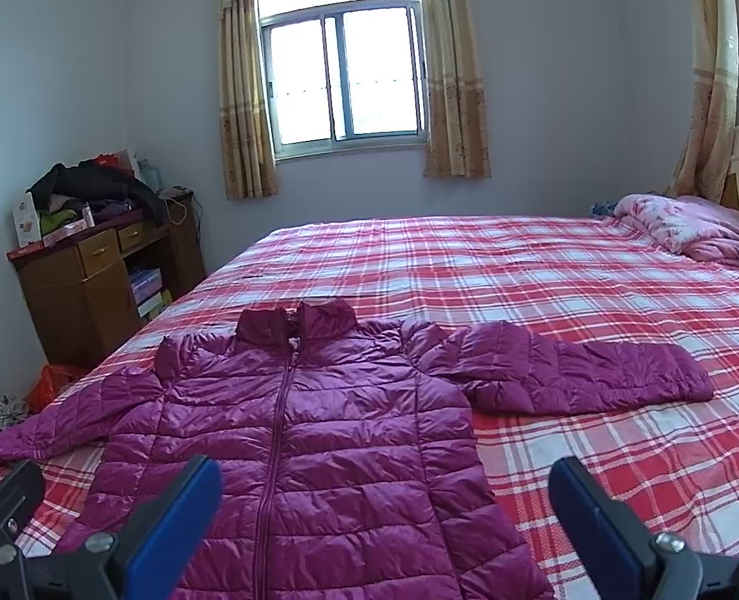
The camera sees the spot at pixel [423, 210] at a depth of 2.35 m.
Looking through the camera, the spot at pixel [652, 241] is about 1.04 m away.
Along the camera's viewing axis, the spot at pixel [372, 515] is 0.29 m out.
